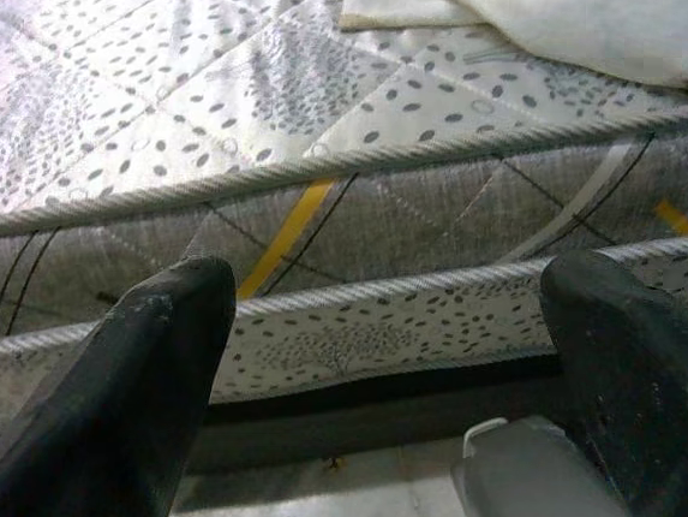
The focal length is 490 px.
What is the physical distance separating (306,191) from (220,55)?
0.12m

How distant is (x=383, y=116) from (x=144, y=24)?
0.20 m

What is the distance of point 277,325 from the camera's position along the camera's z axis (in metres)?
0.29

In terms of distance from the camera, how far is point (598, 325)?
7.6 centimetres

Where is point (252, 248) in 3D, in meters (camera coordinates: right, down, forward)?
(-0.045, -0.005, 0.243)

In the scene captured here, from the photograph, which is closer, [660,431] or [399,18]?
[660,431]

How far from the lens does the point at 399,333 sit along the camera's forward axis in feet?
1.04

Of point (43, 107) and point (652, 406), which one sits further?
point (43, 107)

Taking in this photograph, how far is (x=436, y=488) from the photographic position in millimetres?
529

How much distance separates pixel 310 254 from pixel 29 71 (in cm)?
22.9

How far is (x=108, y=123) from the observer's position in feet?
0.89

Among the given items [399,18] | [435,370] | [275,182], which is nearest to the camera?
[275,182]

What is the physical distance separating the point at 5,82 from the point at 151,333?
0.33 m

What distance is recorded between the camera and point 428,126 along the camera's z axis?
23.6cm

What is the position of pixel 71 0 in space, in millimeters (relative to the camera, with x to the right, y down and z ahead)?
(-201, -190, 361)

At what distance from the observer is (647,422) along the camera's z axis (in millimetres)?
65

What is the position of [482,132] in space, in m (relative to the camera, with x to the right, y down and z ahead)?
(0.066, -0.060, 0.230)

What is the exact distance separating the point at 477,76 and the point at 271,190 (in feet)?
0.40

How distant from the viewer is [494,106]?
0.24 m

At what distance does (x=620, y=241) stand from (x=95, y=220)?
0.27 metres

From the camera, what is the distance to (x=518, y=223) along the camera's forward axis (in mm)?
240

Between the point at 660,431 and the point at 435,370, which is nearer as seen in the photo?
the point at 660,431

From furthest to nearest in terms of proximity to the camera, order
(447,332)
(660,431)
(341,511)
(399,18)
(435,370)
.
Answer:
(341,511), (435,370), (447,332), (399,18), (660,431)
